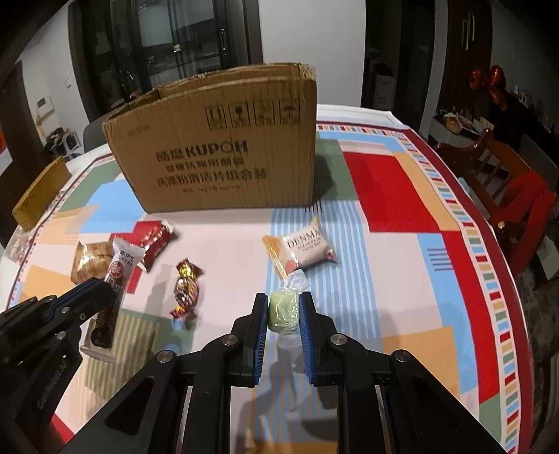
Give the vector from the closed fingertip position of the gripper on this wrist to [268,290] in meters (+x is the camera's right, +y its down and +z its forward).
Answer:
(-0.014, 0.008, 0.059)

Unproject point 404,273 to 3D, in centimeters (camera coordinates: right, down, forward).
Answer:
(12.0, 3.3, 18.8)

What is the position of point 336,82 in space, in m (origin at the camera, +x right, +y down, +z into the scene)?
(0.319, -0.940, 1.005)

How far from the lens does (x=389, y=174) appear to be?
0.294 m

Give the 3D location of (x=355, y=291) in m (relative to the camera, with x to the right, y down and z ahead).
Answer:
(0.065, 0.046, 0.182)

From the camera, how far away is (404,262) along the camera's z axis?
19.6 cm

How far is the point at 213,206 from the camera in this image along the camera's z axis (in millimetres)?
252

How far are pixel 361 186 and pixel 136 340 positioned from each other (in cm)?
32.1

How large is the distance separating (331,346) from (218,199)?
0.213 m

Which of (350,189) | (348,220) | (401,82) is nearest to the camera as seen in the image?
(348,220)

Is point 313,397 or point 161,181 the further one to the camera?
point 161,181

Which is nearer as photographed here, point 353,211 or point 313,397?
point 313,397

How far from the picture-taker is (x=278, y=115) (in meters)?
0.159

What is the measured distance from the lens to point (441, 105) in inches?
57.39

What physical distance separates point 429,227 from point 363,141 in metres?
0.230

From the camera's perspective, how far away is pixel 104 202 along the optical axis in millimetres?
302

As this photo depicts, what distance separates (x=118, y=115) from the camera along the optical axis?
0.556ft

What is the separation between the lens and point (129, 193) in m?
0.305

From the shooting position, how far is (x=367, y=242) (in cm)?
21.4

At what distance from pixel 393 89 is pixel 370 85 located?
0.374 m

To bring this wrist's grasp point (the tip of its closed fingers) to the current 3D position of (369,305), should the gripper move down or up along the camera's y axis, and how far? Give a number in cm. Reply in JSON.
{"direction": "down", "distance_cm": 2.0}

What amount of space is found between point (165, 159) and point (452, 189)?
41.5 centimetres

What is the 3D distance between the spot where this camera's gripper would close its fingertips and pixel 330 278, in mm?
76

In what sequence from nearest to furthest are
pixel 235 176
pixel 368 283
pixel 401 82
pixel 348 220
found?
pixel 368 283
pixel 235 176
pixel 348 220
pixel 401 82

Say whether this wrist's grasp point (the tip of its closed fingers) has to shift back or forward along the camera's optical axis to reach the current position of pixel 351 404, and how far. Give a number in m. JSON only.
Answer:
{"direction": "back", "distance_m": 0.085}

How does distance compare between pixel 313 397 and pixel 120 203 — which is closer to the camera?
pixel 313 397

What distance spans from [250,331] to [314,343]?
2.7cm
